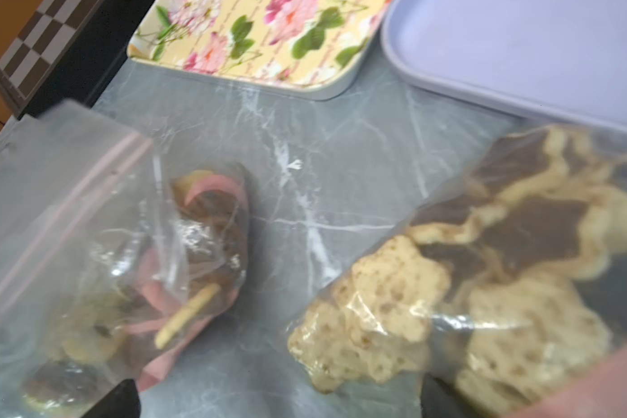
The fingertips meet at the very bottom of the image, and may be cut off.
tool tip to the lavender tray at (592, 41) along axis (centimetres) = 7.4
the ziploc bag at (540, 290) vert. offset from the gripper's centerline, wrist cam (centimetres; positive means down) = -4.3
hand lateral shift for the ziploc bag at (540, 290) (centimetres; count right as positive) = +6.1
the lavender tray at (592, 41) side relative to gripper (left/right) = right
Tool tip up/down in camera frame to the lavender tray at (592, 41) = up
